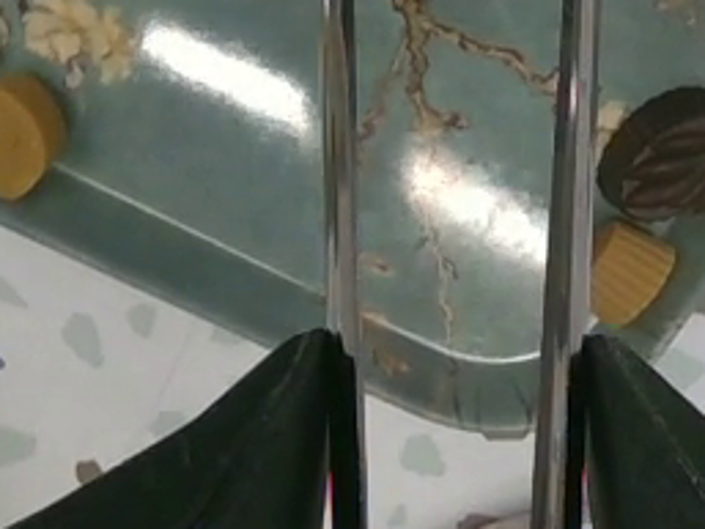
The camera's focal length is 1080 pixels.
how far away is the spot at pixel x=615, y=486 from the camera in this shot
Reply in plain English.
I'd say 11.7 cm.
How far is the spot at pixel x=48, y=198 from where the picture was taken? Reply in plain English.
Roughly 25.7 cm from the viewpoint.
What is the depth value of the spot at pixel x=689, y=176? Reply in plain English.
Looks like 24.6 cm.
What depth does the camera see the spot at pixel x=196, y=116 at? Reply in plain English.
25.5 cm or so.
